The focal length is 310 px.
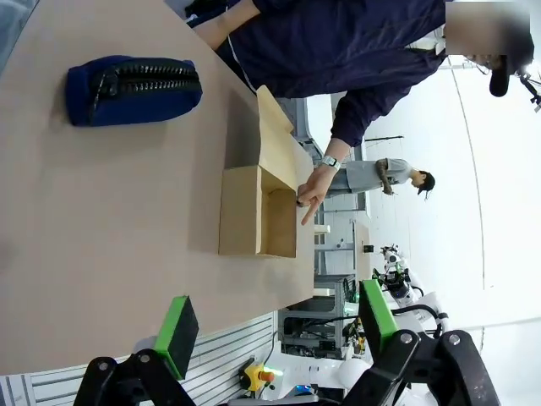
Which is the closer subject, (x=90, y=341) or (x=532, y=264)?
(x=90, y=341)

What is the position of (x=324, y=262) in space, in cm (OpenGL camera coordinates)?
(74.4, -76.9, -420.6)

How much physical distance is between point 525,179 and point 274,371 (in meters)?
4.349

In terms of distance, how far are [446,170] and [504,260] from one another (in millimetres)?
1513

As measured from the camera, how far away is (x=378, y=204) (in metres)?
4.124

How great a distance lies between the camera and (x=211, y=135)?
613mm

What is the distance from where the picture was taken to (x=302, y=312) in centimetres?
263.3

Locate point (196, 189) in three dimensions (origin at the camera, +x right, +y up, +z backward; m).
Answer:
(-0.138, 0.033, -0.557)

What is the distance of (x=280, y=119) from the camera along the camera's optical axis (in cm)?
78.5

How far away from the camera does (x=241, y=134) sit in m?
0.731

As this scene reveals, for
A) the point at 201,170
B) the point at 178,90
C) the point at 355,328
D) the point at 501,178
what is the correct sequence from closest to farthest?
1. the point at 178,90
2. the point at 201,170
3. the point at 355,328
4. the point at 501,178

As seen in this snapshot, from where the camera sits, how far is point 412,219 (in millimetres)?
3916

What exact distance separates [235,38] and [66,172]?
1.822ft

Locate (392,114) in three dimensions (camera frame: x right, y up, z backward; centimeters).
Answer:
(184.7, 141.4, -426.6)

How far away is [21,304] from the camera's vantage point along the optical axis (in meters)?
0.238

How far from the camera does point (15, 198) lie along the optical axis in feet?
0.801

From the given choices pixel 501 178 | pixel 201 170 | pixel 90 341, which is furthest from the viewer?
pixel 501 178

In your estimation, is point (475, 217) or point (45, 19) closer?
point (45, 19)

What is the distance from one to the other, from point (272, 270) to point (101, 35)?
0.716 meters

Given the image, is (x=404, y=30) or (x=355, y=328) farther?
(x=355, y=328)

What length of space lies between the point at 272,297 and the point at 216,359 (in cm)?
24.6

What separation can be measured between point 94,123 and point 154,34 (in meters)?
0.231

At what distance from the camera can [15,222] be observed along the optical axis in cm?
24.2
